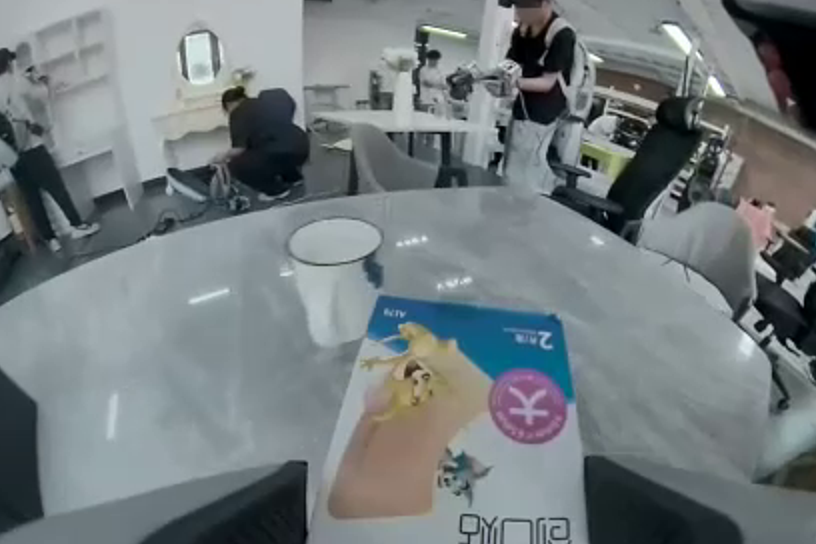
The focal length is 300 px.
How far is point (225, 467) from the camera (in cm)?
17.3
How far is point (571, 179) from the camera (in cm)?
151.7
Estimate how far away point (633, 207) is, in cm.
119.3
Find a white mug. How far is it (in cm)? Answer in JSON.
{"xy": [335, 251], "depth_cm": 26.5}
